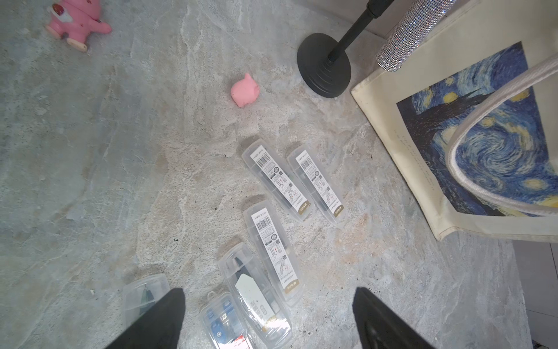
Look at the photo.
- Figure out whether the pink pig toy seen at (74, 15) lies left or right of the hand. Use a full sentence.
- To center on the pink pig toy seen at (74, 15), the arm must translate left.
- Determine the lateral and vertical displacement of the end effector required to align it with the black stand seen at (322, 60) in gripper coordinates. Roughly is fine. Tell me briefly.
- Go 9 cm to the right and 12 cm up.
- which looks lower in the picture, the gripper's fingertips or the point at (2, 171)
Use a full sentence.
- The gripper's fingertips are lower in the picture.
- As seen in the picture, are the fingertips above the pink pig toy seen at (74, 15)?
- No.
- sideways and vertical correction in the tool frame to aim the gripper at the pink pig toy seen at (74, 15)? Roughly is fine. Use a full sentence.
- Move the gripper 21 cm to the left and 15 cm up.
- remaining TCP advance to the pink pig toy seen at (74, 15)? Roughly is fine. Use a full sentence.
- In the gripper's forward direction, the gap from the tips to the pink pig toy seen at (74, 15) measures 21 cm.
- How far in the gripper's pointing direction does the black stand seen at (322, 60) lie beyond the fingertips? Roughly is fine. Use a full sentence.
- The black stand seen at (322, 60) lies ahead of the gripper tips, along the gripper axis, by 34 cm.
